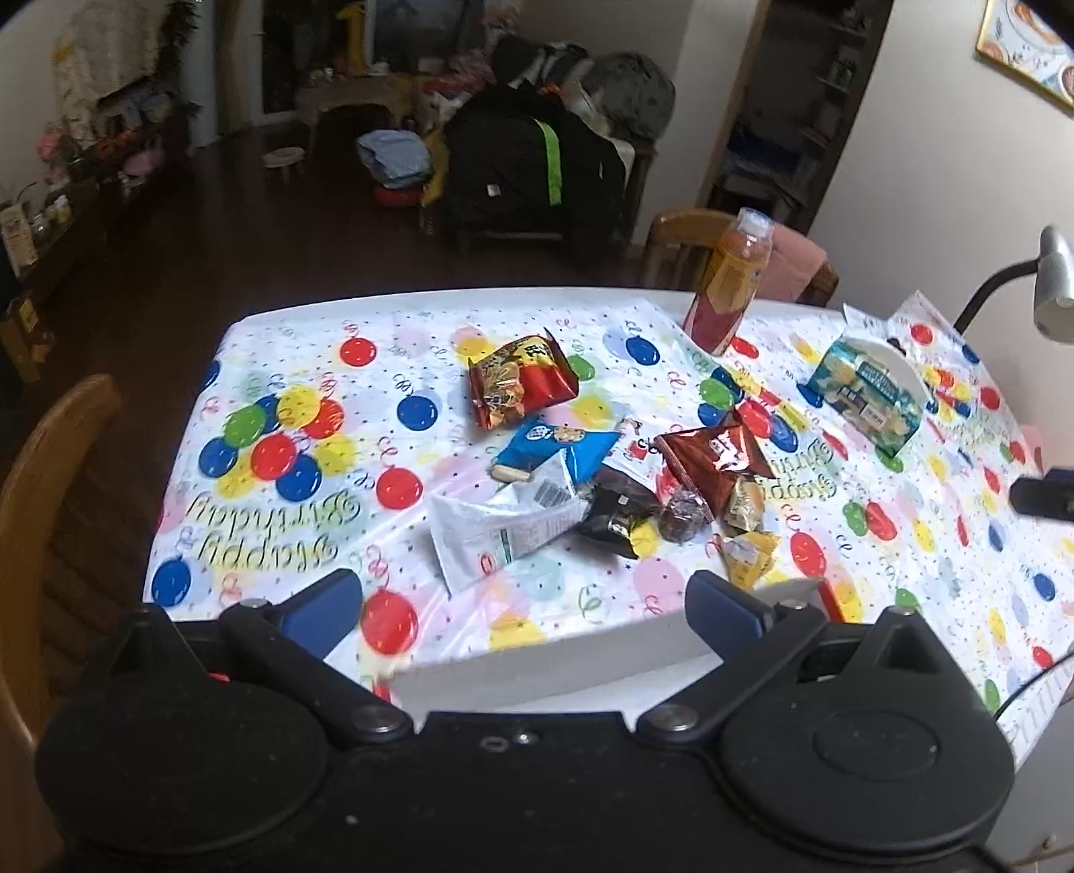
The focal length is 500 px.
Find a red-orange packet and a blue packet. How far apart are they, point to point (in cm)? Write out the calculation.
Red-orange packet: pixel (527, 374), depth ≈ 43.7 cm
Blue packet: pixel (535, 440), depth ≈ 42.4 cm
Offset across the image ≈ 5.9 cm
Depth offset = 43.7 - 42.4 = 1.3 cm
Distance = sqrt(offset across the image^2 + depth offset^2) = sqrt(5.9^2 + 1.3^2) = 6.0 cm
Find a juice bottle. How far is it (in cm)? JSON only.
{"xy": [744, 246], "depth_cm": 48.9}
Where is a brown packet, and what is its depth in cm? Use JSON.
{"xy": [710, 458], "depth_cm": 41.8}
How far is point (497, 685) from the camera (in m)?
0.262
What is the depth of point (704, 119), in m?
1.743
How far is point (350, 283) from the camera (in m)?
1.796
